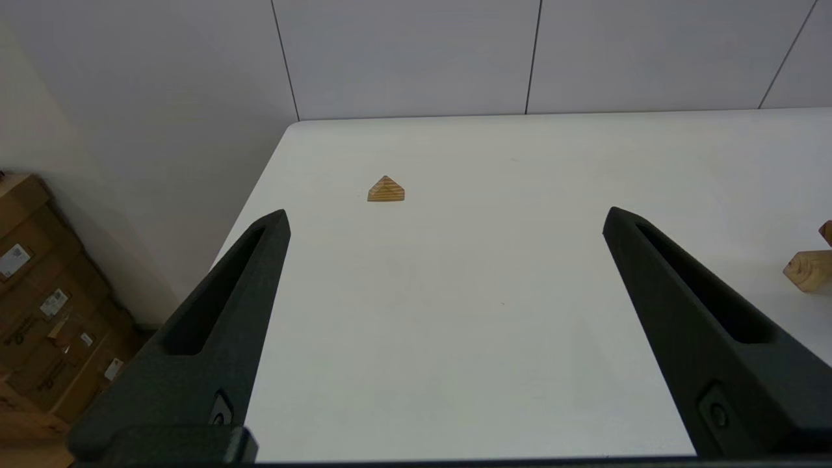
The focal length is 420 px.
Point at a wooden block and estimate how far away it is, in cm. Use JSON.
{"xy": [807, 270], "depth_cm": 40.3}
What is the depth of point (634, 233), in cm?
10.2
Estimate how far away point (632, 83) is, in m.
0.694
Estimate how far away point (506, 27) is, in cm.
63.6
